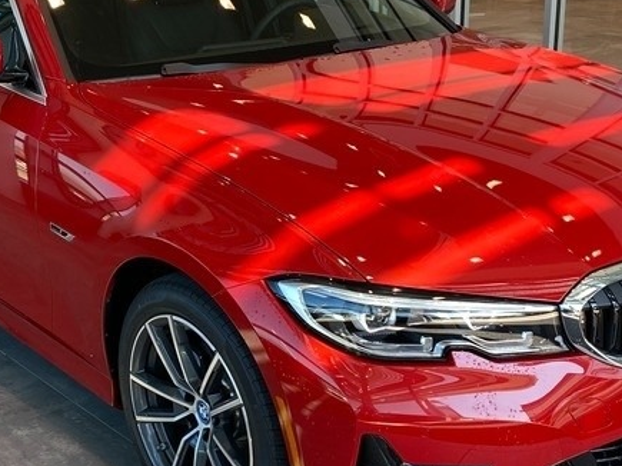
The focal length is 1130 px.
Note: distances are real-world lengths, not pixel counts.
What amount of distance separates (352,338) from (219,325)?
364 mm

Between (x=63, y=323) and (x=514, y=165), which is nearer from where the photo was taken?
(x=514, y=165)

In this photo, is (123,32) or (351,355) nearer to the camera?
(351,355)

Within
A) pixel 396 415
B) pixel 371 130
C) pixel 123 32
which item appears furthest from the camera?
pixel 123 32

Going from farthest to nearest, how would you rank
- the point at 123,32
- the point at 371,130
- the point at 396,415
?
the point at 123,32
the point at 371,130
the point at 396,415

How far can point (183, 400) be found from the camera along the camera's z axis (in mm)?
2765

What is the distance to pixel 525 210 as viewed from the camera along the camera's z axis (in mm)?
2437

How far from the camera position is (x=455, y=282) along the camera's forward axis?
228cm

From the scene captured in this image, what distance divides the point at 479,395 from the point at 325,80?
1.22 metres

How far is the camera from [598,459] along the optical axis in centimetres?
243

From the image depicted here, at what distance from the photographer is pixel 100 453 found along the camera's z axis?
3297 mm

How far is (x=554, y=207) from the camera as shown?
96.6 inches

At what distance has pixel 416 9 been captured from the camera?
390 cm

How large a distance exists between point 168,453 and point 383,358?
0.87 meters

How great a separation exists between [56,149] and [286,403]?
41.4 inches

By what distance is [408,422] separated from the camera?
2.25m

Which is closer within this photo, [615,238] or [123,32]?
[615,238]

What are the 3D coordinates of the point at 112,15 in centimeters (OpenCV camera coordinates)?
(-58, -63, 331)

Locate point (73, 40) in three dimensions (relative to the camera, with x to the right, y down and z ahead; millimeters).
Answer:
(-667, -539, 3199)

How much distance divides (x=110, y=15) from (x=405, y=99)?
919mm

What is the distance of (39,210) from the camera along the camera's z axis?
3.06m

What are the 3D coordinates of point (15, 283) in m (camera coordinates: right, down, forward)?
(-0.88, 0.15, 3.34)

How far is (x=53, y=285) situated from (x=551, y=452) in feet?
4.85
